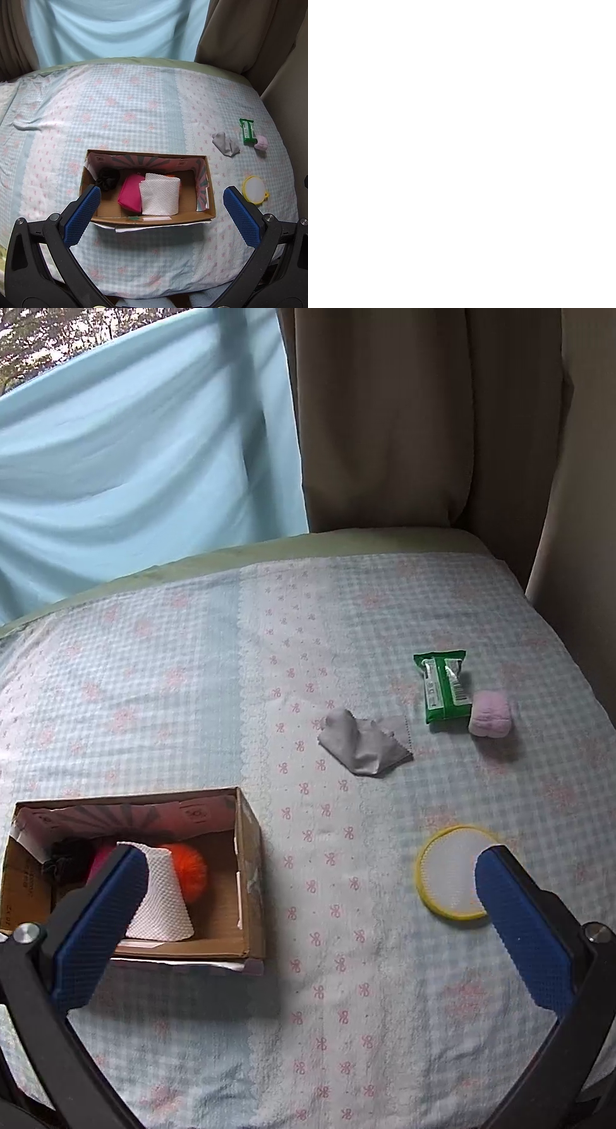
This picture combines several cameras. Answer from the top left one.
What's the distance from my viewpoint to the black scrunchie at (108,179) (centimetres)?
Approximately 36 centimetres.
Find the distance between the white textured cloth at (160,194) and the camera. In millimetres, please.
Approximately 356 millimetres.
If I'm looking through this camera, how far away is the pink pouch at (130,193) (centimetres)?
Approximately 36 centimetres.
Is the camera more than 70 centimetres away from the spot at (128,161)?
No.
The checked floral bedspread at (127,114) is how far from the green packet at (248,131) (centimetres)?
Approximately 48 centimetres.
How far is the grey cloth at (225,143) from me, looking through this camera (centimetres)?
Approximately 49 centimetres.
